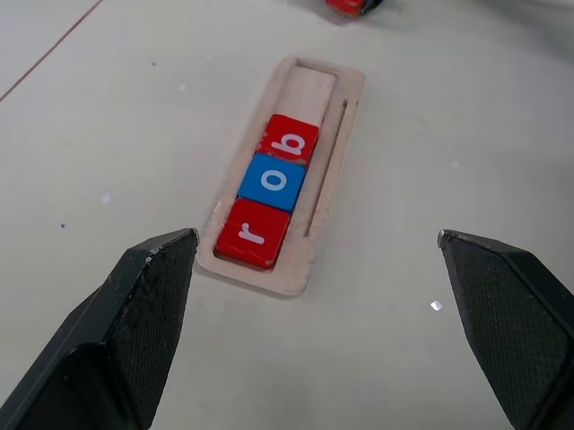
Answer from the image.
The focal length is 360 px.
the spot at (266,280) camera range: 17.8 cm
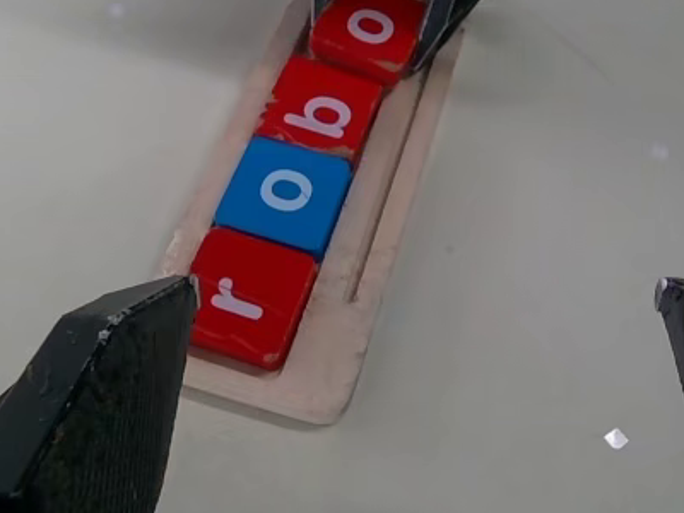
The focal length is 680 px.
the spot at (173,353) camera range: 9.3 cm
